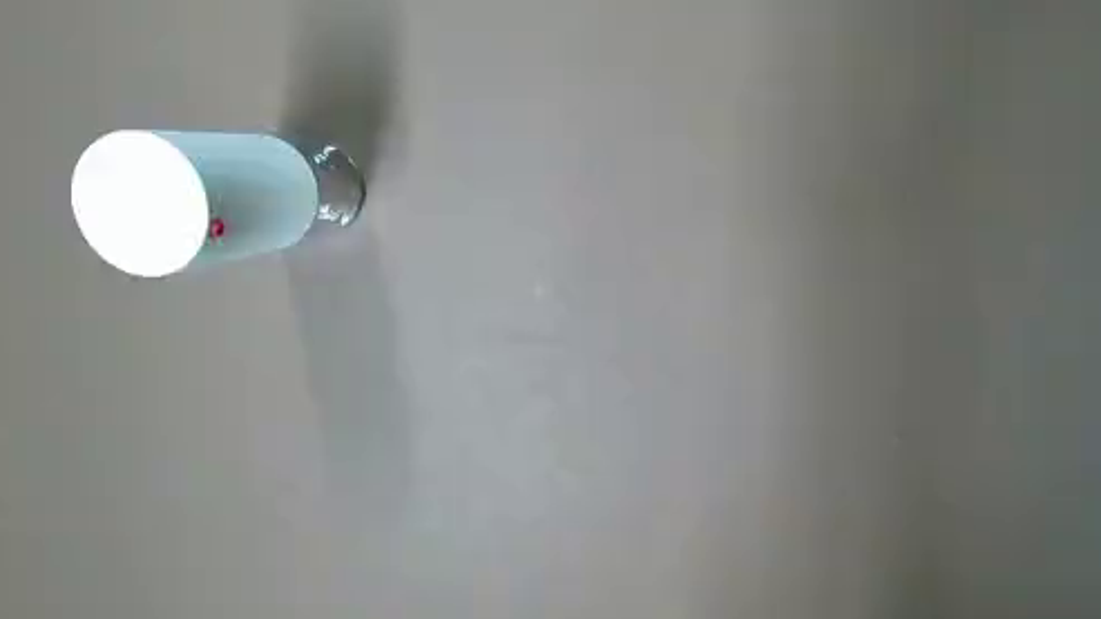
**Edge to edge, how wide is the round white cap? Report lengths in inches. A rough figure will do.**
I'd estimate 2 inches.

